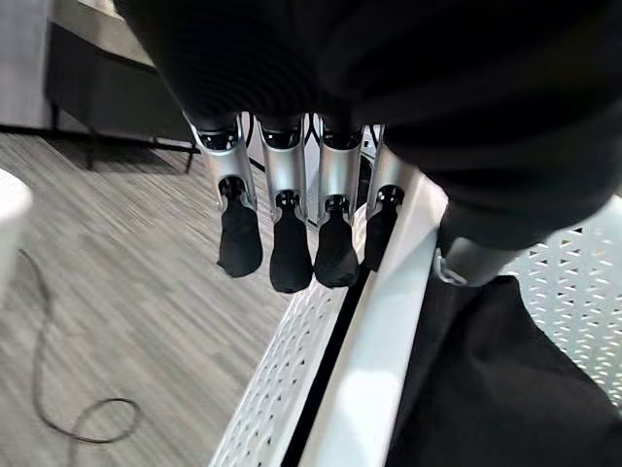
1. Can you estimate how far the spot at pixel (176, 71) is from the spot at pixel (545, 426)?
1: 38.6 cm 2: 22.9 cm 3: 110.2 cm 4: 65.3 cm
2
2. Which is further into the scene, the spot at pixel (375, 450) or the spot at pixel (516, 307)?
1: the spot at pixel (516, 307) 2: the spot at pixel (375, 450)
1
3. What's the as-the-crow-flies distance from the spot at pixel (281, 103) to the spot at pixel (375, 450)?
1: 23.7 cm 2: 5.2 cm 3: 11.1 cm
3
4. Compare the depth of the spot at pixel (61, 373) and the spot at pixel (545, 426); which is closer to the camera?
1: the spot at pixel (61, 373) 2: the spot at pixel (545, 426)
2
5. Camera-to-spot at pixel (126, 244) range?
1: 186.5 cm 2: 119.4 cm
2
